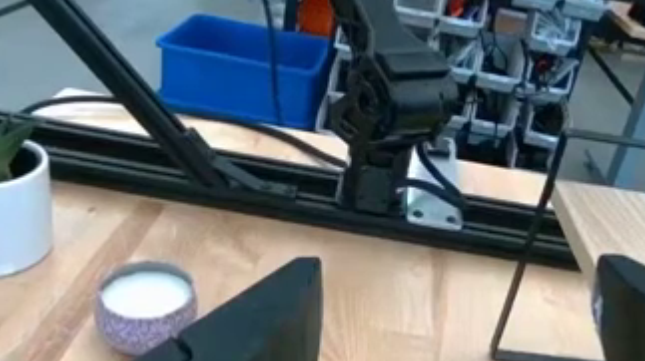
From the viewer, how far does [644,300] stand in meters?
0.084

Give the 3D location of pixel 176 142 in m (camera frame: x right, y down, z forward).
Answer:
(-0.120, -0.032, 0.560)

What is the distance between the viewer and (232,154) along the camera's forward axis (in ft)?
2.073

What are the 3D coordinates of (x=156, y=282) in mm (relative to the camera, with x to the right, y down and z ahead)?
(-106, 66, 438)

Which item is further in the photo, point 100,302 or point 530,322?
point 530,322

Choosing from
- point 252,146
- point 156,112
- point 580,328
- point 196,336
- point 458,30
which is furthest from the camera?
point 458,30

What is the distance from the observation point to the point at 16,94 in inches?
96.86

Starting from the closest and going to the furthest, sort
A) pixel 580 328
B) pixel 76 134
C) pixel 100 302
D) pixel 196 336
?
1. pixel 196 336
2. pixel 100 302
3. pixel 580 328
4. pixel 76 134

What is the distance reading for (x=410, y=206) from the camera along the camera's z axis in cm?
58.2

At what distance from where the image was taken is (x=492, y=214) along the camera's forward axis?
0.596 m

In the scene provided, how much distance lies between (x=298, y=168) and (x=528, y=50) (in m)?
1.657

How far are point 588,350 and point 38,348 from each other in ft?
1.240

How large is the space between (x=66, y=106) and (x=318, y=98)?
64.00 inches

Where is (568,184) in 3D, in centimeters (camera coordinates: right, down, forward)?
(15.2, 0.2, 38.7)

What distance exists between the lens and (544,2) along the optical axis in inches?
75.92

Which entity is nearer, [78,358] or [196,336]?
[196,336]

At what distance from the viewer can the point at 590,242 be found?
321 mm

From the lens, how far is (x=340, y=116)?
55.8 cm

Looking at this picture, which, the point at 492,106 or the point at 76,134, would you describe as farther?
the point at 492,106

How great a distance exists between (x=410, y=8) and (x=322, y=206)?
167.7 centimetres

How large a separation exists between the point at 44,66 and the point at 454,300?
256.6cm

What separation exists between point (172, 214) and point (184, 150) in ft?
0.181

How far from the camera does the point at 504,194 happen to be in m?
0.646
